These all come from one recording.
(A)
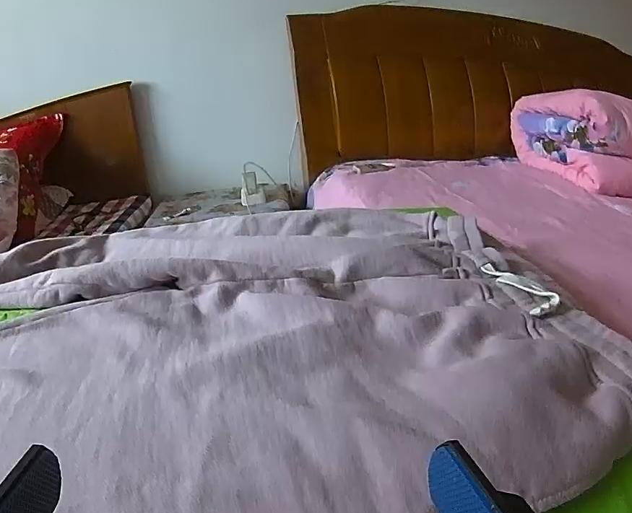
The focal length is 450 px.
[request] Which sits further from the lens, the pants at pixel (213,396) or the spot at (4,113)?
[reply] The spot at (4,113).
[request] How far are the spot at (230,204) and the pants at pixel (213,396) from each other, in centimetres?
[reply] 126.1 cm.
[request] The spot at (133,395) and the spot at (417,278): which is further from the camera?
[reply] The spot at (417,278).
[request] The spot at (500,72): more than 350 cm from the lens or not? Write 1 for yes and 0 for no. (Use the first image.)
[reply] 0
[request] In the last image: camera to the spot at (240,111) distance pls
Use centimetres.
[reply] 163.8 cm.
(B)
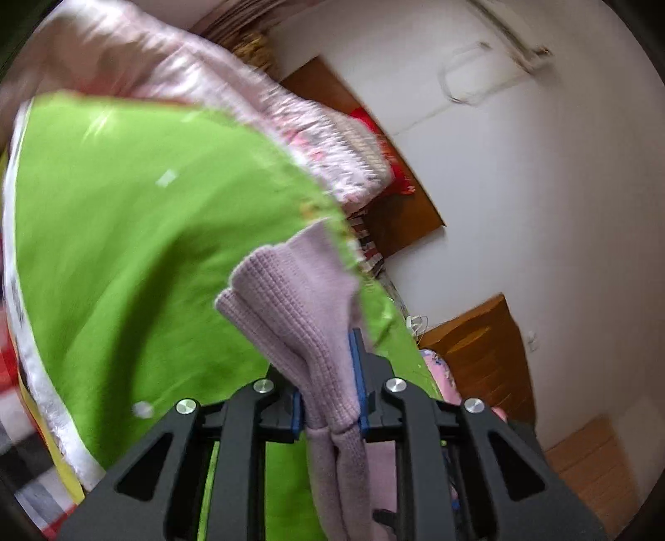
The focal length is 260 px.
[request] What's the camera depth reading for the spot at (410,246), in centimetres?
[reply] 156.8 cm.
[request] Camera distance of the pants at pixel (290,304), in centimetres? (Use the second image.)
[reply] 8.1 cm.
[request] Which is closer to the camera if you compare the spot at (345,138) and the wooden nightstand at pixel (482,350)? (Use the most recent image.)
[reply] The spot at (345,138).
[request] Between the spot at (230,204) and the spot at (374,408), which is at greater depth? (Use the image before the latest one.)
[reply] The spot at (230,204).
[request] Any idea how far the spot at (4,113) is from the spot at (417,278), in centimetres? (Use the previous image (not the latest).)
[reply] 180.2 cm.
